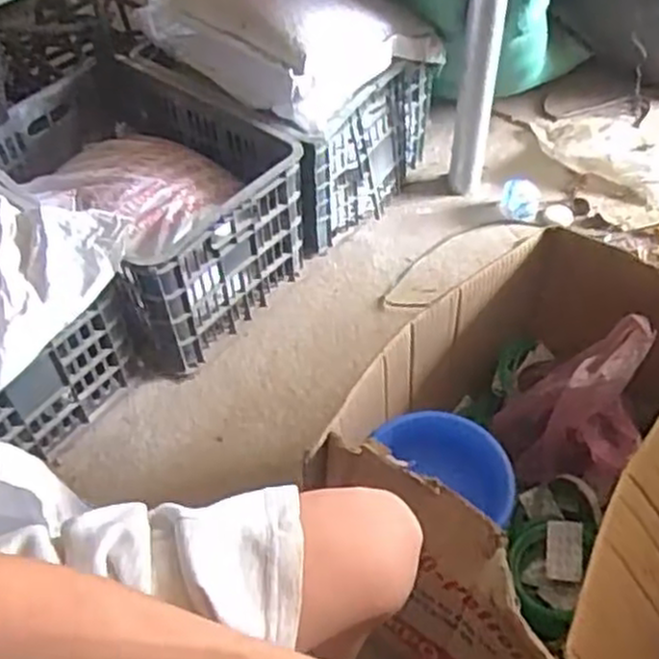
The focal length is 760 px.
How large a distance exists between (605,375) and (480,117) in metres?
0.723

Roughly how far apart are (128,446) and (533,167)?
3.250ft

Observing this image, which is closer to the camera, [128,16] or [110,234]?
[110,234]

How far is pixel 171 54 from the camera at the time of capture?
1.438m

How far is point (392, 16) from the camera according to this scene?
1314 mm

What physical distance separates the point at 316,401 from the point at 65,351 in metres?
0.398

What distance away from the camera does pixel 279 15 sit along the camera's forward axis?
1218mm

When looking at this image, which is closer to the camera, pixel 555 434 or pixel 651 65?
pixel 555 434

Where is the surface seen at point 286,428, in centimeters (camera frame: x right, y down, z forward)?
(-6.8, 15.6, 118.4)

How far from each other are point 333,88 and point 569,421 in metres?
0.662

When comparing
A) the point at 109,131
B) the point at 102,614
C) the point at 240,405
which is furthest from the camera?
the point at 109,131

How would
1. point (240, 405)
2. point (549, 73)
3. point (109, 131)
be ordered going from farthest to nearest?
point (549, 73), point (109, 131), point (240, 405)

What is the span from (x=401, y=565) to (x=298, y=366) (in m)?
0.762

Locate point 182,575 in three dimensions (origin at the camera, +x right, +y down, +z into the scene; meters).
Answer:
(-0.093, 0.156, 0.474)

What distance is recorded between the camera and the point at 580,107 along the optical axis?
170.3 centimetres

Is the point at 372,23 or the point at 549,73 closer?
the point at 372,23

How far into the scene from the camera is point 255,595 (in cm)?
48.1

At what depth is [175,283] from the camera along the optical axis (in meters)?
1.132

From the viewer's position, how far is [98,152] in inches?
55.08

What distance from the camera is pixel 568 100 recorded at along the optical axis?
5.685ft

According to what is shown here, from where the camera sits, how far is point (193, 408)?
1226 mm

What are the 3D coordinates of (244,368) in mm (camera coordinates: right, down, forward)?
(-143, 67, 1273)

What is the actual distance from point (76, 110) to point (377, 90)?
576 millimetres
